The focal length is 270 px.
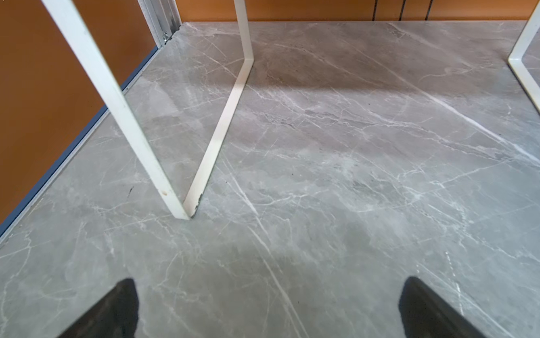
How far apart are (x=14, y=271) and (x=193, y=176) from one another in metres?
0.134

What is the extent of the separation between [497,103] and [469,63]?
0.206 feet

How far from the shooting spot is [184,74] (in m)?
0.322

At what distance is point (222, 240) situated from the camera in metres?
0.196

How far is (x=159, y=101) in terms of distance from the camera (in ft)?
0.976

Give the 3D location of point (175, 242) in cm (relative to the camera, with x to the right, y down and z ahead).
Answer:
(-6.7, 4.7, 19.9)

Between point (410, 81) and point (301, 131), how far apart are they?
130mm

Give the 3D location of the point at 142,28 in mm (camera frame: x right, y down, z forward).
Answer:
(-199, -206, 405)

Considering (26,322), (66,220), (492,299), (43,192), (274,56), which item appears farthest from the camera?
(274,56)

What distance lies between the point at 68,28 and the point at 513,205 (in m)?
0.269

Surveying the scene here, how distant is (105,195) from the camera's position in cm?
23.0

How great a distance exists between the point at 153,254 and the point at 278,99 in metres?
0.172

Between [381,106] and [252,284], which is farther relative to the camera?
[381,106]

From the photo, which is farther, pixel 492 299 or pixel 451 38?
pixel 451 38

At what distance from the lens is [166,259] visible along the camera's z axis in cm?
19.3

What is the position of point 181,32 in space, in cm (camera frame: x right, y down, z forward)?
(-13.3, -19.1, 38.8)

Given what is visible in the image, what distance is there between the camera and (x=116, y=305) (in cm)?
8.5

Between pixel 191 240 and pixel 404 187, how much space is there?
159mm

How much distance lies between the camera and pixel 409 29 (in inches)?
13.03

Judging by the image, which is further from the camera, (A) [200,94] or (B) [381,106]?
(A) [200,94]

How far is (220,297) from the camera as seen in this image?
17.6cm

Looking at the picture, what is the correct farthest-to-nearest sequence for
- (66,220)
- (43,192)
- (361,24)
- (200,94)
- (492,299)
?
(361,24) → (200,94) → (43,192) → (66,220) → (492,299)

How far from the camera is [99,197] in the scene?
22.9 cm
